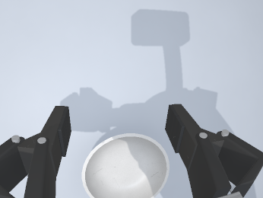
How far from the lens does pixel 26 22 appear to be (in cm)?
16.3

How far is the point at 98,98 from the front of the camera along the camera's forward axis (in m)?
0.187

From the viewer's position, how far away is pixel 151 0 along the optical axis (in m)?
0.190

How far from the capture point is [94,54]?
0.182 meters

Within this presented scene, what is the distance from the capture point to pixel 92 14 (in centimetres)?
17.7

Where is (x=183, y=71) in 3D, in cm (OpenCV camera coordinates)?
(5.6, -2.8, 20.5)

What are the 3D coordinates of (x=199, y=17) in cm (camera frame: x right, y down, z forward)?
(8.1, -9.1, 20.4)

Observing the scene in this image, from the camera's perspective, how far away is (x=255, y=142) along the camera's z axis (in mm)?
242

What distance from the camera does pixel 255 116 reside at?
0.779ft

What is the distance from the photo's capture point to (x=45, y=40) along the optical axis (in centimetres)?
16.9

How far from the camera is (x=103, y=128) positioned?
0.624 ft

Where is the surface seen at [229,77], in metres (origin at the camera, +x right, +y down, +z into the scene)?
(0.120, -0.023, 0.220)
